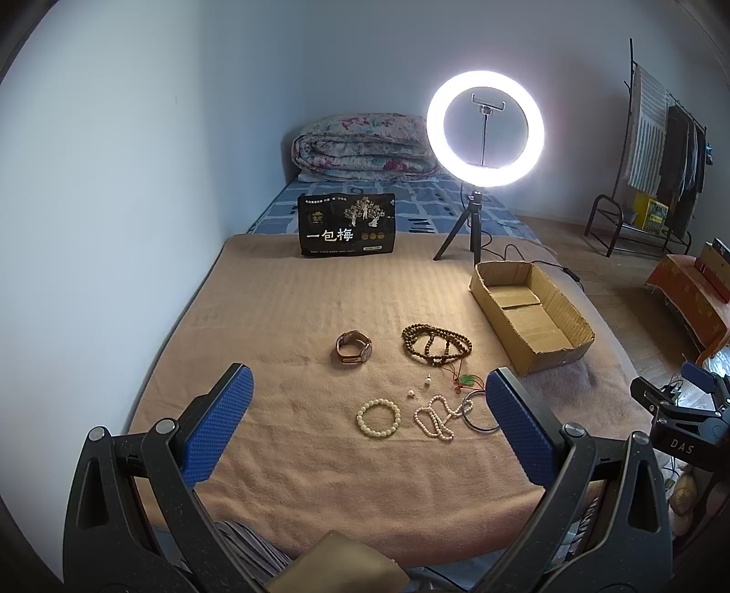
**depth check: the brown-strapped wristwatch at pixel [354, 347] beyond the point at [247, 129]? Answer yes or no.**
no

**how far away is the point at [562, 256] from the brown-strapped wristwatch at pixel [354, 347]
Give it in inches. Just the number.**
62.2

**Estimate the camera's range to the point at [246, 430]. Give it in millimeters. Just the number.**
336

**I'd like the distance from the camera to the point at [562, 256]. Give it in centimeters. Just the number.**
141.9

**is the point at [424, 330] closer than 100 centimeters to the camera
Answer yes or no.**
yes

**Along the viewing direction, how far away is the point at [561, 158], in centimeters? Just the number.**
157.4

